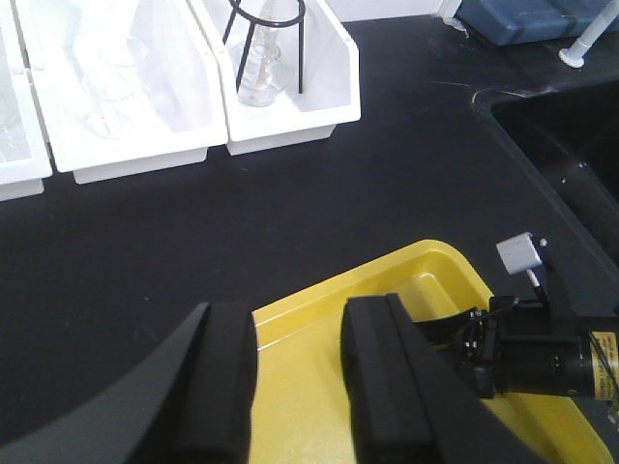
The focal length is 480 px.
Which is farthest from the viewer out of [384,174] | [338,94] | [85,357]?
[384,174]

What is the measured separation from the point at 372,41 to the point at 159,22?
1.111ft

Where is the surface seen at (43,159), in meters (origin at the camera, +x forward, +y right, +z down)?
(0.407, -0.218, -0.045)

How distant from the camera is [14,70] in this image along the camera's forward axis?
395mm

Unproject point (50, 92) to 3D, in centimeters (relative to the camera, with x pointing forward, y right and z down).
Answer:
(40.4, -21.0, -10.1)

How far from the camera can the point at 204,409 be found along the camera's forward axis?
0.080 metres

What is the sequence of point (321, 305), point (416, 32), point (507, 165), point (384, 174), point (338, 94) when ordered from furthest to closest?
point (416, 32), point (507, 165), point (384, 174), point (338, 94), point (321, 305)

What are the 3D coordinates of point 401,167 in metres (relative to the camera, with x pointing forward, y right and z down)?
(0.596, 0.127, -0.055)

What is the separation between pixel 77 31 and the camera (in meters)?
0.550

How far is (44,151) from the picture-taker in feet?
1.336

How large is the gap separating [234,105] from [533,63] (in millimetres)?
574

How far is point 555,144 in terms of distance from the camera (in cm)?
92.0

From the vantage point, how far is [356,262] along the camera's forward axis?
49.7 centimetres

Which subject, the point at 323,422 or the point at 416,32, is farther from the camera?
the point at 416,32

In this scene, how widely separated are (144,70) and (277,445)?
1.425ft

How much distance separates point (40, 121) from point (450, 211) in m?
0.440

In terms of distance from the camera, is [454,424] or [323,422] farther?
[323,422]

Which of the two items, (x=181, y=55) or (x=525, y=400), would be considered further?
(x=181, y=55)

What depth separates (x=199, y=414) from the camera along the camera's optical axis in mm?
79

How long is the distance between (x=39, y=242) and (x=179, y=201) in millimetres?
131

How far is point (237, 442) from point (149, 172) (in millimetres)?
460

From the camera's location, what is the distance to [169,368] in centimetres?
8.4

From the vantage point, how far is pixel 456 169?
0.617 metres
